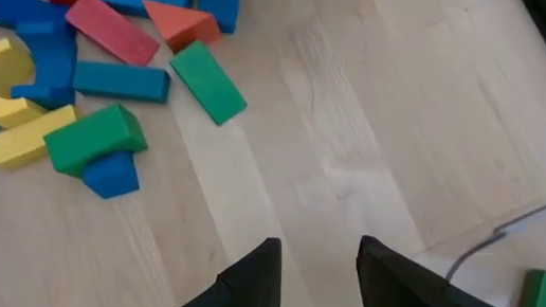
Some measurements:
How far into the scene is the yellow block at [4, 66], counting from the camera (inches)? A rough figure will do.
Somewhere near 10 inches.
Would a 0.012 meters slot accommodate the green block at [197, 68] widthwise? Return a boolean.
false
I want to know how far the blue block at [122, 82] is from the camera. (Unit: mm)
Roughly 265 millimeters.
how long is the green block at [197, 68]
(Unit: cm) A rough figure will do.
Somewhere around 6 centimeters.
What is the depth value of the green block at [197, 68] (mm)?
260 millimeters from the camera.
